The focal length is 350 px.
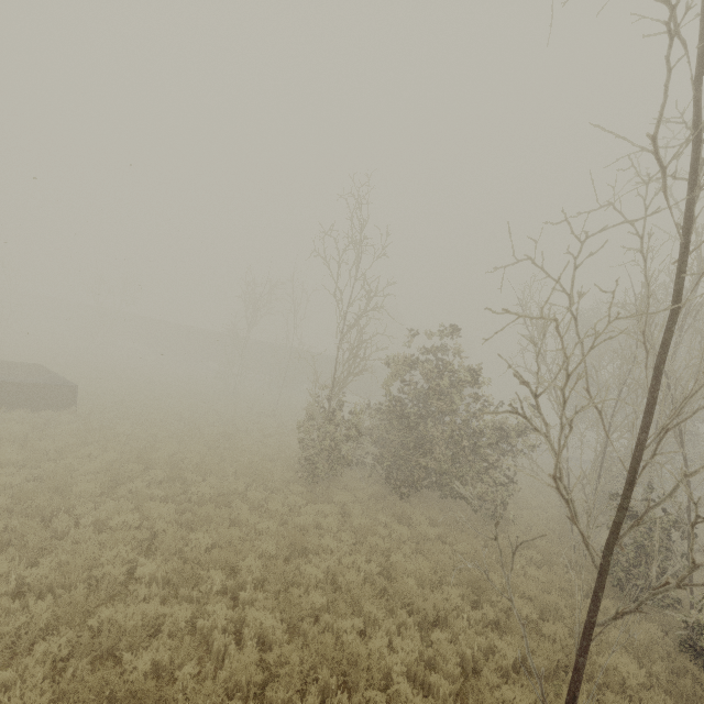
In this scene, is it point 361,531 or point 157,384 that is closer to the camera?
point 361,531

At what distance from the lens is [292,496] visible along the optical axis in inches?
441

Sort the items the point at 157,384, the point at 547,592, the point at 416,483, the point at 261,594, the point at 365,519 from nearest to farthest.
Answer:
1. the point at 261,594
2. the point at 547,592
3. the point at 365,519
4. the point at 416,483
5. the point at 157,384

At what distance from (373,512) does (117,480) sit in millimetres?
7899

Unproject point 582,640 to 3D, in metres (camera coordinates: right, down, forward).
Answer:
(3.25, 4.07, 4.96)

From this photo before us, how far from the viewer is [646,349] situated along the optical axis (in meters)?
5.35

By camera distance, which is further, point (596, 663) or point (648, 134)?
point (596, 663)

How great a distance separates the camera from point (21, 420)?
528 inches

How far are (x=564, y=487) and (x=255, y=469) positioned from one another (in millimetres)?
11416

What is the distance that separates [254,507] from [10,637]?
19.9ft

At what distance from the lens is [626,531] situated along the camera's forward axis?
489 cm

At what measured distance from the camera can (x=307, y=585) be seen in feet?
24.8

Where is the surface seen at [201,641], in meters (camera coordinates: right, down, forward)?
(-2.53, 4.88, 5.93)

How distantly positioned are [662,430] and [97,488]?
473 inches

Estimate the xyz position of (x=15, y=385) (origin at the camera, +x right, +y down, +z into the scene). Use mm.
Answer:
(-14022, 1400, 14688)

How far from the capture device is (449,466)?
12.2m

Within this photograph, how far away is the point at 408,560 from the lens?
31.0 feet

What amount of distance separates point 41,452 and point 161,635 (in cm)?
868

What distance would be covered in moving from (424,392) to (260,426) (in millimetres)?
10593

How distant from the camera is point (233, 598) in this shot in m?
7.07

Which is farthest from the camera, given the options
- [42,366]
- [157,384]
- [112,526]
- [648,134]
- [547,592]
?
[157,384]

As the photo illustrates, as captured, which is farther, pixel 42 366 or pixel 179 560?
pixel 42 366
